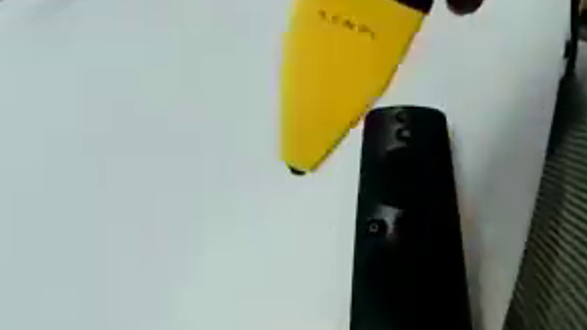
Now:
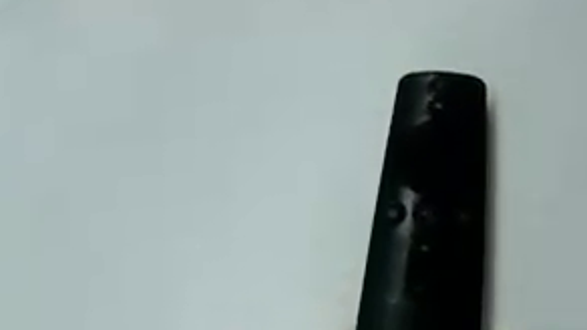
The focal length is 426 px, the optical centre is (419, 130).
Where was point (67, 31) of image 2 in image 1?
[61, 50]
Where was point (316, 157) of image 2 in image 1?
[202, 172]
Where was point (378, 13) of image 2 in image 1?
hidden
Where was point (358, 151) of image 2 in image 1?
[235, 171]
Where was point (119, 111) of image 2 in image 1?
[79, 119]
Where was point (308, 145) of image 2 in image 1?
[200, 162]
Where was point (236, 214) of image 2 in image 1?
[131, 207]
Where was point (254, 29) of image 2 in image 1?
[195, 66]
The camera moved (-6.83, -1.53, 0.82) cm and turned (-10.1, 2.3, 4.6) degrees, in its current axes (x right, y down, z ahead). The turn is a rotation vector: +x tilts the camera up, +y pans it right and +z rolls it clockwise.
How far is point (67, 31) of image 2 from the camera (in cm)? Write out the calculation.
Match in image 1: (61, 50)
Lens distortion: too large to triangulate
Depth ≈ 25.6 cm
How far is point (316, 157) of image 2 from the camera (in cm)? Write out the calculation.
Match in image 1: (202, 172)
Lens distortion: too large to triangulate
Depth ≈ 17.4 cm
